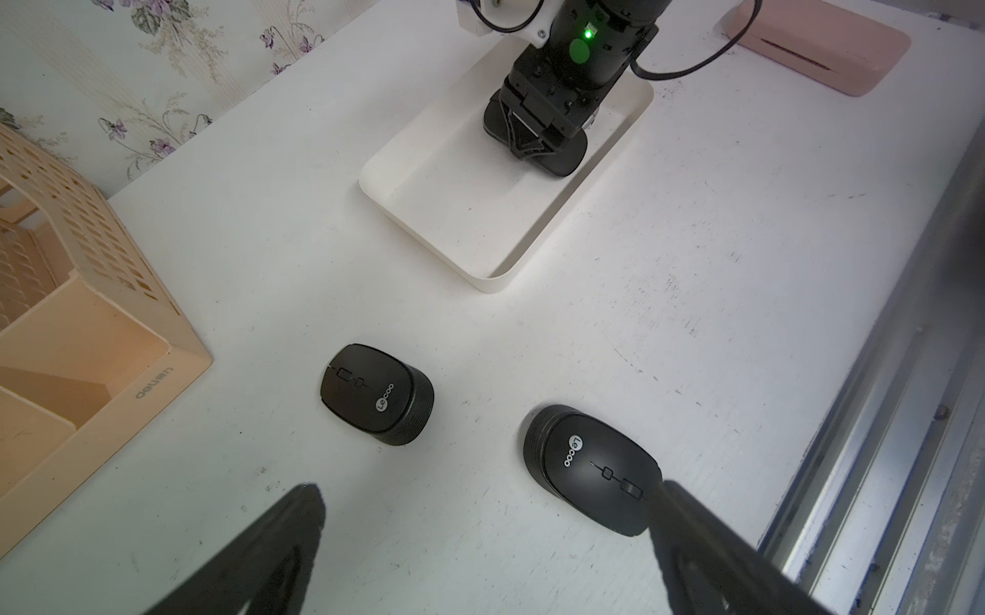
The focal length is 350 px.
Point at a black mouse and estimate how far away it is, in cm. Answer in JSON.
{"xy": [583, 459], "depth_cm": 23.6}
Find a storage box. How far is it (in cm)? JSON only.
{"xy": [104, 353], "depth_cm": 29.8}
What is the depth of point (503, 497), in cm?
25.9
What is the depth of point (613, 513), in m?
0.229
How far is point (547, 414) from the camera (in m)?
0.262
